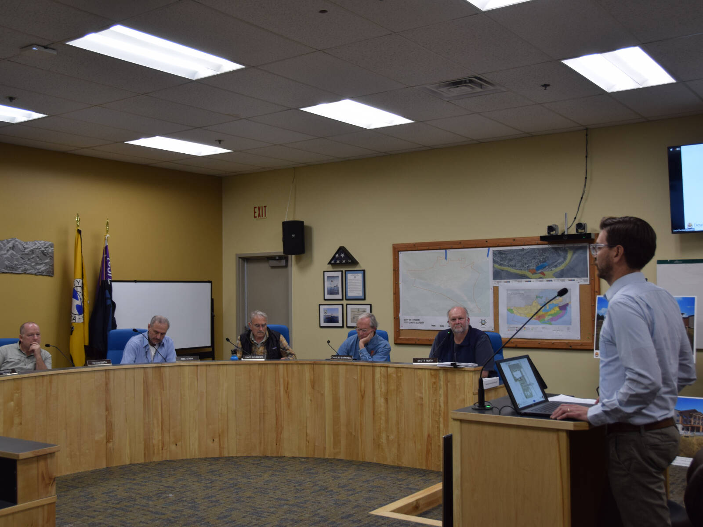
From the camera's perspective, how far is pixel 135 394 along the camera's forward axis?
5101 millimetres

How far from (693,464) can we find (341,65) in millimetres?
3163

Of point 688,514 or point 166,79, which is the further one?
point 166,79

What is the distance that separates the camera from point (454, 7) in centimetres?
355

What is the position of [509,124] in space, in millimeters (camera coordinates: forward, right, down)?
(5956, 1385, -1227)

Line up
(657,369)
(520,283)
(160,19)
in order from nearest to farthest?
(657,369) → (160,19) → (520,283)

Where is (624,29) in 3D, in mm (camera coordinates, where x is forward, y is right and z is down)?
(3887, 1563, -1341)

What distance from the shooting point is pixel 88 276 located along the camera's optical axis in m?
7.13

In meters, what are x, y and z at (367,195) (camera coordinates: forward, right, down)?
(7.54, 0.17, -0.76)

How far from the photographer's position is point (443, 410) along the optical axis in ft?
15.2

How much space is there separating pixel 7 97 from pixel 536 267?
4.70 metres

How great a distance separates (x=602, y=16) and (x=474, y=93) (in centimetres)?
142

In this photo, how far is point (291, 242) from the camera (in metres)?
7.89

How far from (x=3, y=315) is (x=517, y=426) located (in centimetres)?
553

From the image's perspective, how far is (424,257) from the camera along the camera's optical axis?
7.07 meters

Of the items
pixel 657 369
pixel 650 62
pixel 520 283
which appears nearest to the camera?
pixel 657 369

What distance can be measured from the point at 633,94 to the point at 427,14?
7.16 feet

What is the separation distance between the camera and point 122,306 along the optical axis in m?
7.30

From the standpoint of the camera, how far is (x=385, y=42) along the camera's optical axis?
13.3ft

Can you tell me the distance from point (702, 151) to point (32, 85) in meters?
5.16

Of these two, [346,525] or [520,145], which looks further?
[520,145]

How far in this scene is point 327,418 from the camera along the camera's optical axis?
5151 millimetres

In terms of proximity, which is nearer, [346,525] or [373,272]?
[346,525]
